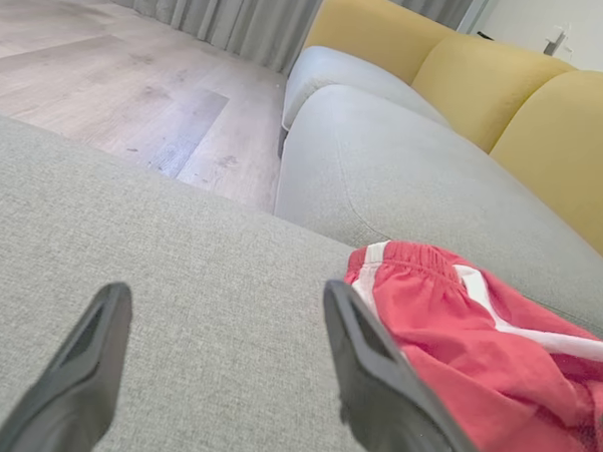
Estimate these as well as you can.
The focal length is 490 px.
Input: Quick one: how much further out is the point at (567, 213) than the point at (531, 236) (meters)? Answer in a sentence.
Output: Depth difference is 0.41 meters.
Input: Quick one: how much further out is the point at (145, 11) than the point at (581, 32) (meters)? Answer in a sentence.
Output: Depth difference is 1.31 meters.
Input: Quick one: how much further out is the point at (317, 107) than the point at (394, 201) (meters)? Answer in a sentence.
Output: Depth difference is 0.67 meters.
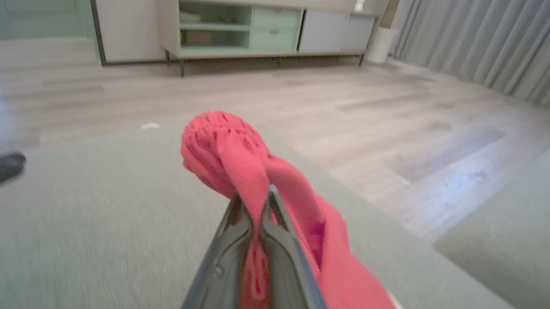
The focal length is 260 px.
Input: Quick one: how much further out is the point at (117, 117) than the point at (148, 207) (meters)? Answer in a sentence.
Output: Depth difference is 0.96 meters.
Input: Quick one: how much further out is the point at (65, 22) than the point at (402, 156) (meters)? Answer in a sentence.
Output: Depth difference is 1.00 meters.
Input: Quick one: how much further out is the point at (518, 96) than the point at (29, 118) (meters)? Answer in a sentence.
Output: Depth difference is 1.63 meters.
